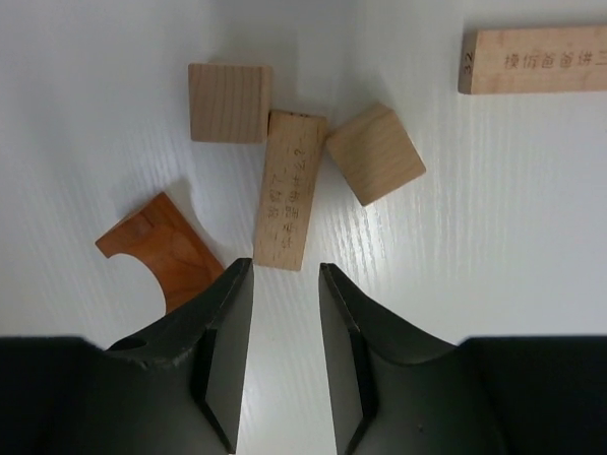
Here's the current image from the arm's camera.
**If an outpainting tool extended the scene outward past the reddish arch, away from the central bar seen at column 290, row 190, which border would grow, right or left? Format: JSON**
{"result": "left"}

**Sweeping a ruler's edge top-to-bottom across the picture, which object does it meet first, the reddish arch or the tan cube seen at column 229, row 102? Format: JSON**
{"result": "the tan cube"}

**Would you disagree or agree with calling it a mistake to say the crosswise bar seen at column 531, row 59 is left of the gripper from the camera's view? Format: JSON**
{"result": "agree"}

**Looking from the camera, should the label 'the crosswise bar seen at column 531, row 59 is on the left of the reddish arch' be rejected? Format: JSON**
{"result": "yes"}

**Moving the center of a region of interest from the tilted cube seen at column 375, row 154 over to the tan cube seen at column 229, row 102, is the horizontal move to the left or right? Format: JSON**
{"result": "left"}

